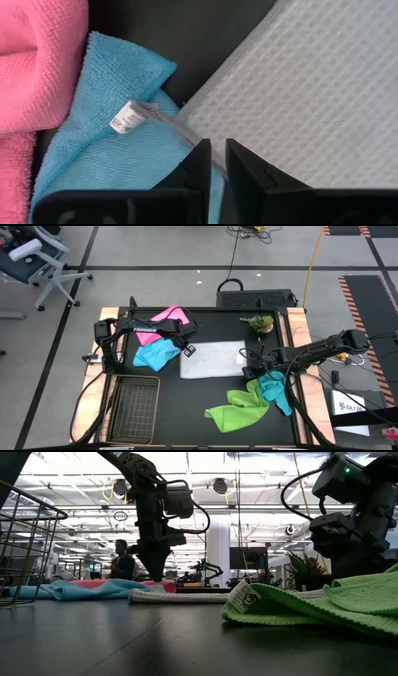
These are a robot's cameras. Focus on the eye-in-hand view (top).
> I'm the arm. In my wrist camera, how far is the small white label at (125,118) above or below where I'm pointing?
Up: 13 millimetres.
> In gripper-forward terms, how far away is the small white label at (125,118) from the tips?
11 millimetres.
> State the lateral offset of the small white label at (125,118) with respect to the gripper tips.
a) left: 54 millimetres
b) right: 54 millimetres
a
